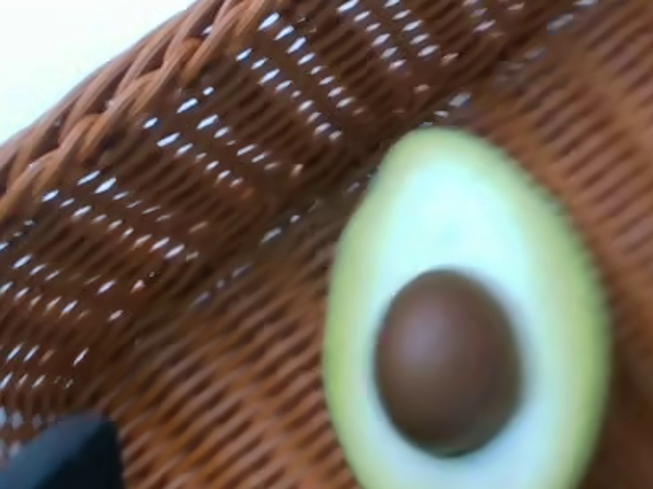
How far must the jaws travel forward to reach the level of the avocado @ x=465, y=357? I need it in centimeters. Number only.
6.0
With a tolerance of 4 cm, is the gripper pointed at the avocado @ x=465, y=357?
Yes.
